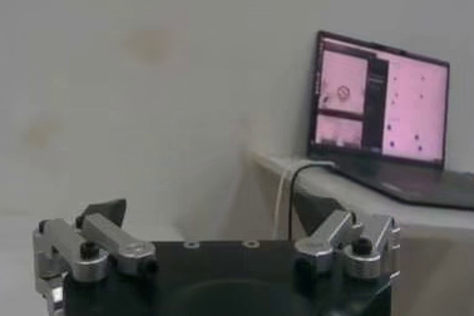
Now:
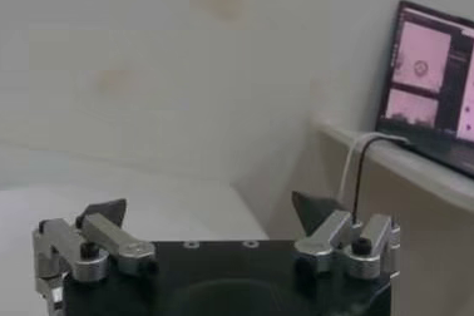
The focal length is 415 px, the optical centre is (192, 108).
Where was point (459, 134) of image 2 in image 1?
[385, 151]
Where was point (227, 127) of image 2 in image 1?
[164, 167]
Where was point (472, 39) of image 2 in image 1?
[386, 62]
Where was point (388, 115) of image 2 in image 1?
[317, 141]
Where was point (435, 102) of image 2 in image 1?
[360, 123]
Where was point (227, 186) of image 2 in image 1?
[169, 226]
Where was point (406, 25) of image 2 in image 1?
[326, 54]
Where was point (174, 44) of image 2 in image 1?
[104, 90]
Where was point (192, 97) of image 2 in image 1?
[126, 140]
